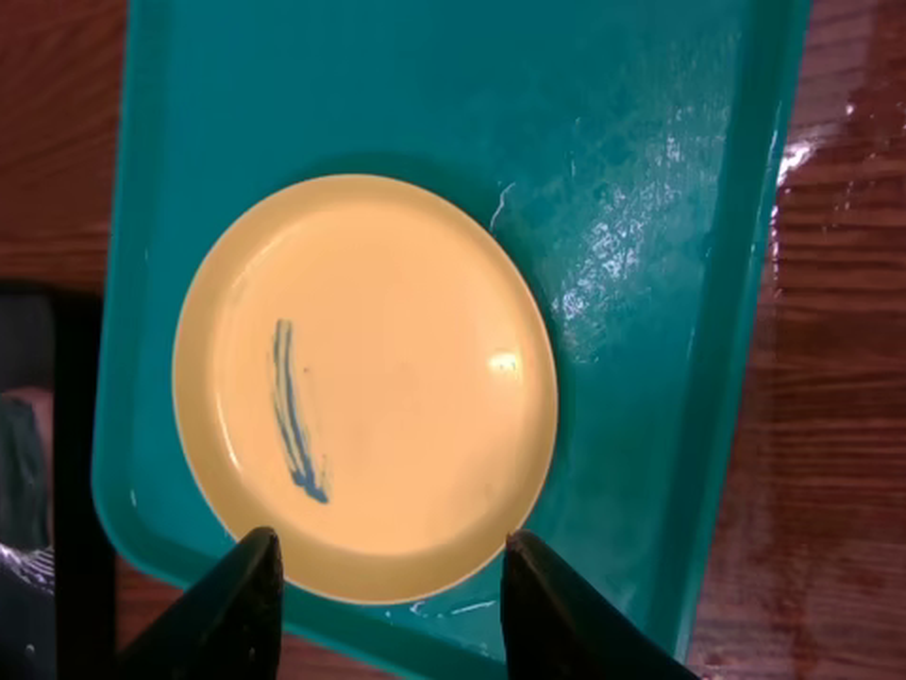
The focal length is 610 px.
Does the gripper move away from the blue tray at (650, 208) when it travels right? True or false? false
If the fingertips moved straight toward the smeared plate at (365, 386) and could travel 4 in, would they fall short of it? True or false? true
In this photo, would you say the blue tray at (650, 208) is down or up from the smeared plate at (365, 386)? up
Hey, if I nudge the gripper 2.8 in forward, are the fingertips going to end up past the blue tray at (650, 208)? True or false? false
